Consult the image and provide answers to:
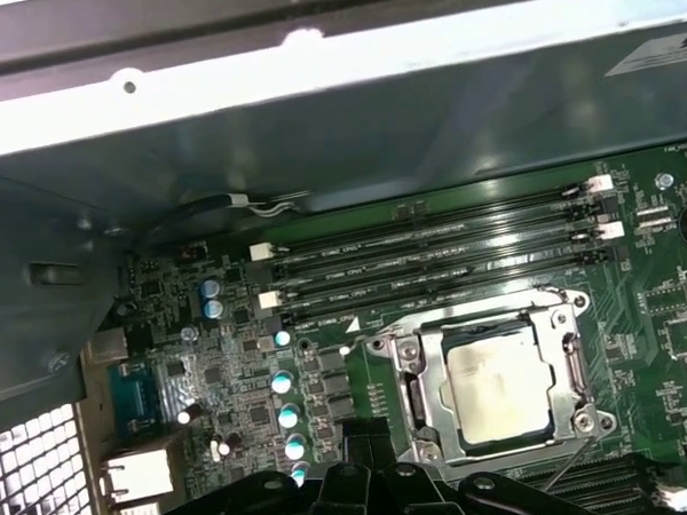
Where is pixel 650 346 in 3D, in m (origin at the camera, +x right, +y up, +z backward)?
(0.141, -0.041, -0.206)

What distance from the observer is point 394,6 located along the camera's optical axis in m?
0.06

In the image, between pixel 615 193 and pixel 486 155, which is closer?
pixel 486 155

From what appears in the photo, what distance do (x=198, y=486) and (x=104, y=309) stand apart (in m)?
0.10

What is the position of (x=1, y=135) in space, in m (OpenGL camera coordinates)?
(-0.044, 0.016, -0.058)

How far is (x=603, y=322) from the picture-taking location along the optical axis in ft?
0.68

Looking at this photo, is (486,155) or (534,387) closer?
(486,155)

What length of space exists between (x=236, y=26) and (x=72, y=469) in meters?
0.16

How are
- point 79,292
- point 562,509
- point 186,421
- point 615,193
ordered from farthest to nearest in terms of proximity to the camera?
1. point 615,193
2. point 186,421
3. point 79,292
4. point 562,509

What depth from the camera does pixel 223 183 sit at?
0.471ft

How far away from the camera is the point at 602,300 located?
0.679 ft

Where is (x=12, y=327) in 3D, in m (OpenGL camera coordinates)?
(-0.083, -0.018, -0.112)

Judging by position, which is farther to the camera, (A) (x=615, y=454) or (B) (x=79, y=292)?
(A) (x=615, y=454)

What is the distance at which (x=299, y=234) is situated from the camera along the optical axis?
205 millimetres

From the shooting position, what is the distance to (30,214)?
11.4 cm

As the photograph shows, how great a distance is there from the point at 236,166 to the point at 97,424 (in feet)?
0.40

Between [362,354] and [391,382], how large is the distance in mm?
18

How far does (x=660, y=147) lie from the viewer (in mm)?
212

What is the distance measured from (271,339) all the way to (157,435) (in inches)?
2.43

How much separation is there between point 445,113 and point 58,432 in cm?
16.2

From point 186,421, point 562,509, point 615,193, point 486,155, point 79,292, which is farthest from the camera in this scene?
point 615,193

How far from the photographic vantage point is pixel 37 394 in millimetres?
147

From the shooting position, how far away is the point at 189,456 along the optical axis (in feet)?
0.65
